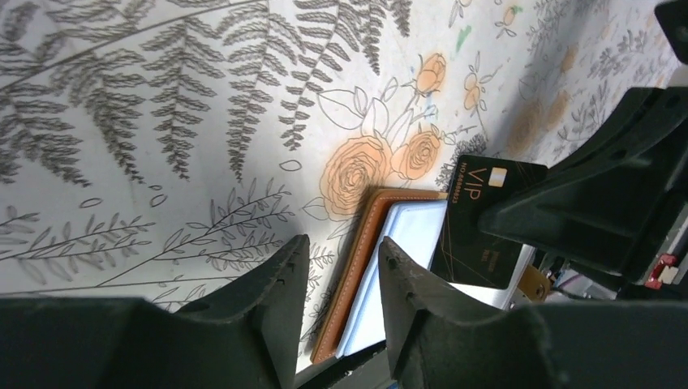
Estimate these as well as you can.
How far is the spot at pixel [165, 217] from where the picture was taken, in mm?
110 mm.
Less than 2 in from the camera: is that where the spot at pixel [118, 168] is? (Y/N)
N.
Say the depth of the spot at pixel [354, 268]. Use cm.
17.5 cm.
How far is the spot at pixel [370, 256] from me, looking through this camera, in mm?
179 mm.
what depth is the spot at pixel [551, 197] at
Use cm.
19.8 cm.
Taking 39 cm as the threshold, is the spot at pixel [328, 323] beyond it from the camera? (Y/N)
N.
